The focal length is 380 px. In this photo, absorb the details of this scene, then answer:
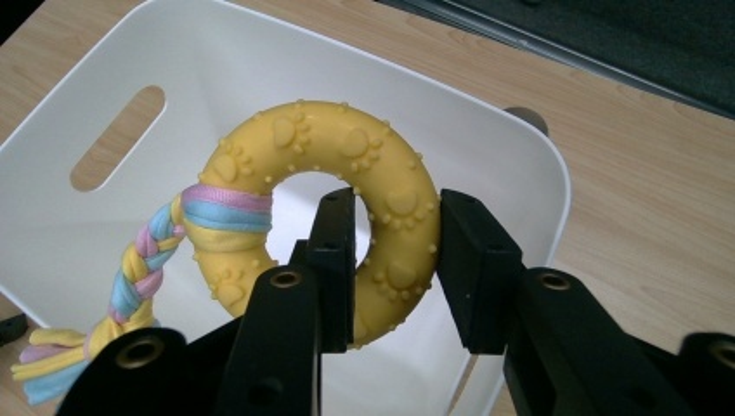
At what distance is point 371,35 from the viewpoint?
38.0 cm

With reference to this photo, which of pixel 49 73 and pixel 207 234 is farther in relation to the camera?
pixel 49 73

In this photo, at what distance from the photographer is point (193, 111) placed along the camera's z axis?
284 mm

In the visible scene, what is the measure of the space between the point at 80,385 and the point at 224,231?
0.047 m

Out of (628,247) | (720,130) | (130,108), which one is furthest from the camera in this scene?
(130,108)

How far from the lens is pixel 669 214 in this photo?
296 mm

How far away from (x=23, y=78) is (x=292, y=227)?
352 mm

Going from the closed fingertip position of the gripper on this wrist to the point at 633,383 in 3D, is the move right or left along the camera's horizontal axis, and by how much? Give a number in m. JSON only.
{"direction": "right", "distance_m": 0.026}

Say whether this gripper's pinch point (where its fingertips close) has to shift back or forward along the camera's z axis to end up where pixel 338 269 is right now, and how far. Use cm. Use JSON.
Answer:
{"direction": "back", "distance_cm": 3.6}

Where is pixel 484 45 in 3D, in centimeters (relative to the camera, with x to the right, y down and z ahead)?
(11.4, -15.7, 36.4)

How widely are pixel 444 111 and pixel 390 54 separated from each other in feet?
0.672

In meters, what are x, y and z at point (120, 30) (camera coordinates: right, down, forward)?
(-0.140, -0.101, 0.212)

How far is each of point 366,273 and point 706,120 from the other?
14.81 inches

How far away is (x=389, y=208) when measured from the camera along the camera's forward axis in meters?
0.094

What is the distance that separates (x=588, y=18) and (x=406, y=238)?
132.2 cm

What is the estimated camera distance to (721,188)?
299mm

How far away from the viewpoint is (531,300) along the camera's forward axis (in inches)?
2.60

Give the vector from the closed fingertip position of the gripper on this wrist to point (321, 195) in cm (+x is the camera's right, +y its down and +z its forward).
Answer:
(-4.7, -1.7, 20.5)

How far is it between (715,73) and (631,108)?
1023 mm

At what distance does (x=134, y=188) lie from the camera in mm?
269

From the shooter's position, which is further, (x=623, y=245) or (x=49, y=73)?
(x=49, y=73)

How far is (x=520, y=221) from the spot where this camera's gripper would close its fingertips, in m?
0.127

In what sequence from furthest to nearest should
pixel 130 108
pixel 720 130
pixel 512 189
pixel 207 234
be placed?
pixel 130 108, pixel 720 130, pixel 512 189, pixel 207 234

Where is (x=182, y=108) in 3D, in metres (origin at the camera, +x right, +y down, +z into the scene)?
(-0.134, -0.073, 0.274)

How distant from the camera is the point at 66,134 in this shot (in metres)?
0.214

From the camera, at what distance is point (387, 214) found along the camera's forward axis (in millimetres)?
94
